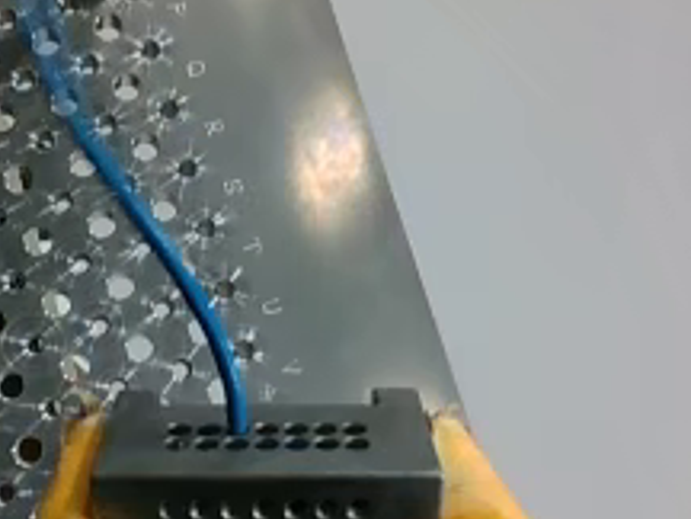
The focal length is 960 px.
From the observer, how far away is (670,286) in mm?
339

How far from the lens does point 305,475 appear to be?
107 mm

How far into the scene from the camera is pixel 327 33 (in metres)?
0.319

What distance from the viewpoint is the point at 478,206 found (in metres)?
0.326

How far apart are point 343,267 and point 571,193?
0.085 meters

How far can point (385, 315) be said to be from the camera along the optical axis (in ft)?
1.002

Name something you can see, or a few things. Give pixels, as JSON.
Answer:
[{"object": "blue cable", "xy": [129, 197]}, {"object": "black connector", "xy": [267, 469]}]

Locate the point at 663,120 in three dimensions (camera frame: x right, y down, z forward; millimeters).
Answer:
(109, -47, 349)

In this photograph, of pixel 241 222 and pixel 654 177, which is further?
pixel 654 177

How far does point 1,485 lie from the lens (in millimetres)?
270

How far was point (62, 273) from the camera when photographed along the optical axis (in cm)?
28.4

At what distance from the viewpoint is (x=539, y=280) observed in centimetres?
32.7

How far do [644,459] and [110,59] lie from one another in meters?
0.216

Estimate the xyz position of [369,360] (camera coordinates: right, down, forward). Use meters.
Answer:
(0.008, 0.032, 0.301)

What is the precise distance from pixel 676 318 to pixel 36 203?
8.42 inches

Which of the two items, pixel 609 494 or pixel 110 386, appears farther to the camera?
pixel 609 494

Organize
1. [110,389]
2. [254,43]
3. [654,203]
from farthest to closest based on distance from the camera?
[654,203], [254,43], [110,389]

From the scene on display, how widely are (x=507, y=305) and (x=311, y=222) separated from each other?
71mm
